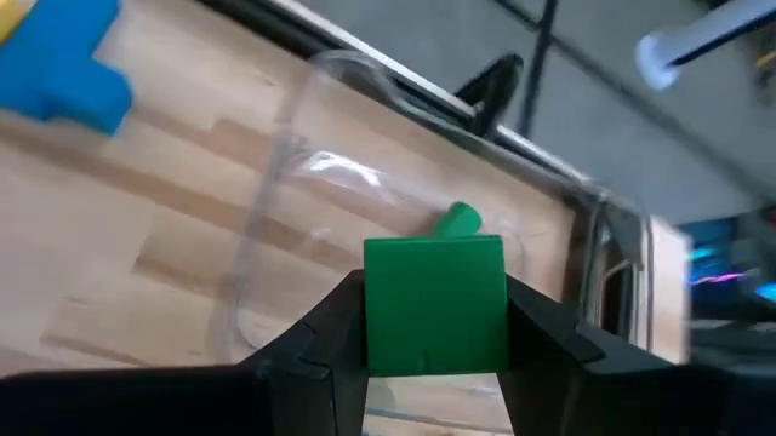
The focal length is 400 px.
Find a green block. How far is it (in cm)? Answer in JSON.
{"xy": [434, 279], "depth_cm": 8.3}
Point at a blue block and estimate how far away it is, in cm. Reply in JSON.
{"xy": [57, 84], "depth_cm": 20.6}
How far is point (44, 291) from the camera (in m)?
0.210
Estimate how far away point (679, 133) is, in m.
2.174
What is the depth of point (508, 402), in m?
0.087
